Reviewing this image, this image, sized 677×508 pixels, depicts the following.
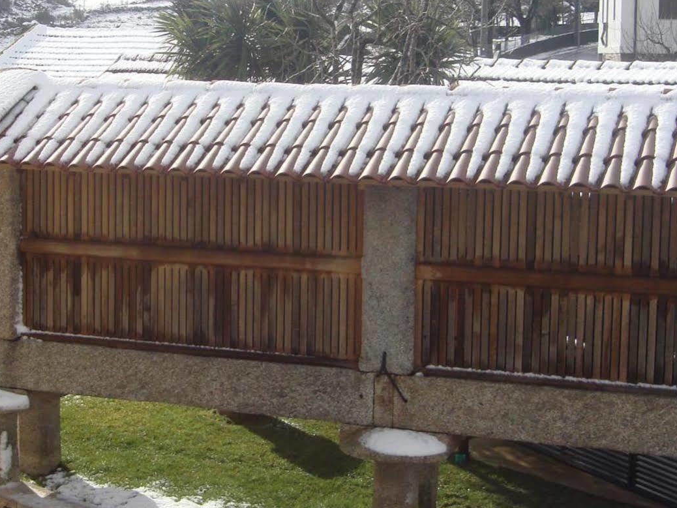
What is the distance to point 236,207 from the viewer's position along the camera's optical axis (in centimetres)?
792

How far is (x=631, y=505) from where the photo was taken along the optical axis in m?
9.16

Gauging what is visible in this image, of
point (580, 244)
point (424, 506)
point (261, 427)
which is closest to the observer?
point (580, 244)

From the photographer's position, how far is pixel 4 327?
838 cm

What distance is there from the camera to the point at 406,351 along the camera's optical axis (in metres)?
7.67

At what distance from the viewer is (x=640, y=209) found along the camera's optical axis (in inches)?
283

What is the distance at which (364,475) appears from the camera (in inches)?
380

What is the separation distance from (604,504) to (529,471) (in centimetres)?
84

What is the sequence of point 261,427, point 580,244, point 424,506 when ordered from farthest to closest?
point 261,427, point 424,506, point 580,244

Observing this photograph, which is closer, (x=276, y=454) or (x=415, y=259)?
(x=415, y=259)

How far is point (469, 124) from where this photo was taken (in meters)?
7.37

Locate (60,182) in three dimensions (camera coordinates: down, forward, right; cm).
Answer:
(-53, 819, -204)

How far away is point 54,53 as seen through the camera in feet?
77.0

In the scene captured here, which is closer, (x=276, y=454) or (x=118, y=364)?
(x=118, y=364)

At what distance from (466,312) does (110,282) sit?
2.58m

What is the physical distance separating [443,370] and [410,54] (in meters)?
5.98

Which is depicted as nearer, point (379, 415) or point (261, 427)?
point (379, 415)

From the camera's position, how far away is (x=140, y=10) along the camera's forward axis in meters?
45.9

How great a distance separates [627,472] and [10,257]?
517 cm

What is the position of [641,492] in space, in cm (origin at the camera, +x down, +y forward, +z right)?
(189, 922, 239)

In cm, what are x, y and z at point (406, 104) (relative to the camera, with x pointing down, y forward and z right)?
(-102, 767, 46)

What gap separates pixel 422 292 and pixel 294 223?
1008mm

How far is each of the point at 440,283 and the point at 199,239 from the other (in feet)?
5.69
